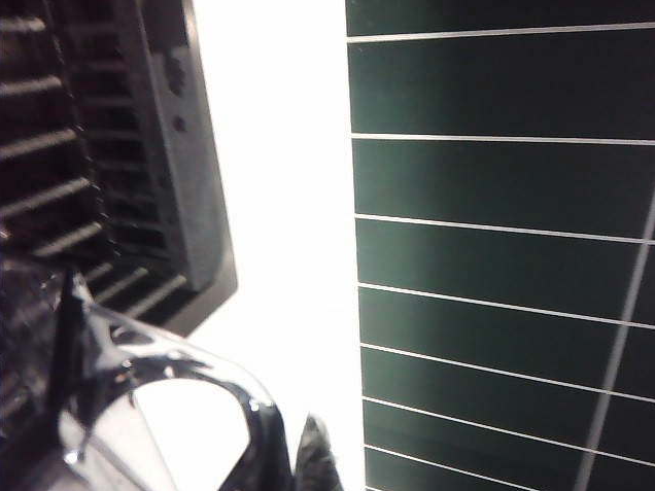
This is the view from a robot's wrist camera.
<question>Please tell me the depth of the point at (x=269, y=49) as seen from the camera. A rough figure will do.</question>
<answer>375 millimetres</answer>
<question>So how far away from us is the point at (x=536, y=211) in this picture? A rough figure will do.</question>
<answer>380 millimetres</answer>
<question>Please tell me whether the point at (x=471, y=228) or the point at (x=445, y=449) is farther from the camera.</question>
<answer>the point at (x=445, y=449)</answer>
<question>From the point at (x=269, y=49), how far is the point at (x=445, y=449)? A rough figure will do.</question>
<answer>454 millimetres</answer>
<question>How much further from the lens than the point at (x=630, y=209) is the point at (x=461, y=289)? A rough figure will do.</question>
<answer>82 millimetres</answer>
